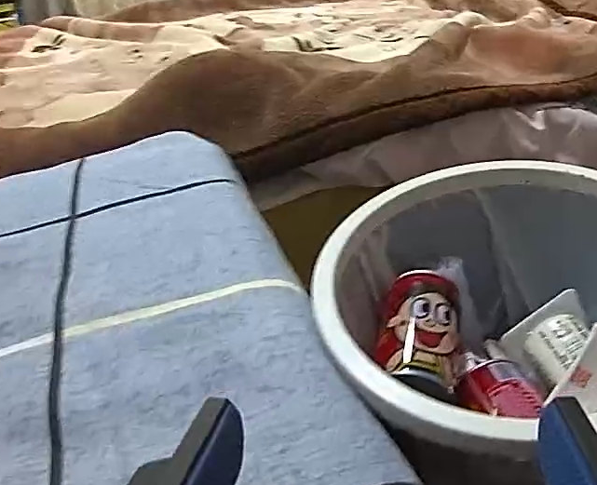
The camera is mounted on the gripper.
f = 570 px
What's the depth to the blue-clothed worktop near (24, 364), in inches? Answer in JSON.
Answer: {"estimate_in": 11.3}
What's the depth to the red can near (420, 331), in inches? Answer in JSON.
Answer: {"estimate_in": 13.0}
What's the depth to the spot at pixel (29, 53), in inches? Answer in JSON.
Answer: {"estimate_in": 57.5}
